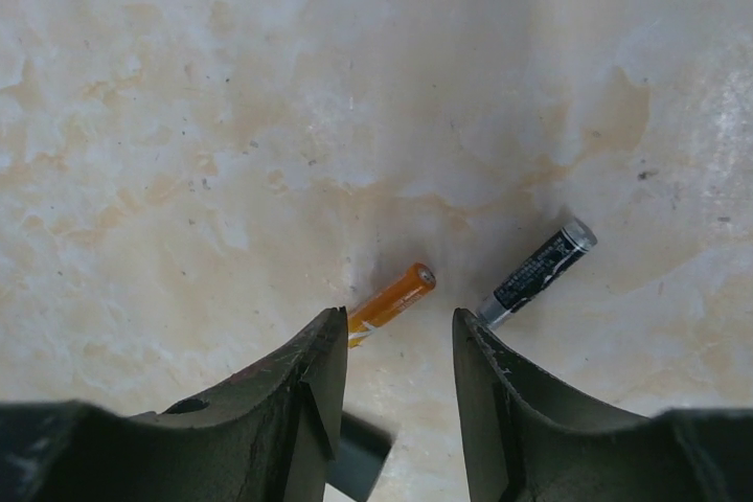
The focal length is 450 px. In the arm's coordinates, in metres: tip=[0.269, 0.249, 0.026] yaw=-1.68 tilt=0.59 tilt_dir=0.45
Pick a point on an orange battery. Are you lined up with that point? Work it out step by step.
Orange battery: at (394, 298)
Spot straight below the gripper: (399, 313)
Error right in the image ≈ -0.002 m
Error up in the image ≈ 0.005 m
Image right, in the arm's axes = (cos(yaw), sin(yaw)) = (cos(-1.68), sin(-1.68)) = (-0.109, -0.994)
Image up, in the arm's axes = (-sin(yaw), cos(yaw)) = (0.994, -0.109)
Move = error right · image right + error up · image up = -0.002 · (-0.109, -0.994) + 0.005 · (0.994, -0.109) = (0.005, 0.001) m
Target = tip + move = (0.269, 0.249) + (0.005, 0.001) = (0.274, 0.250) m
Distance to move = √(0.005² + 0.001²) = 0.005 m
Lined up (within 0.02 m)? 0.005 < 0.02, so yes
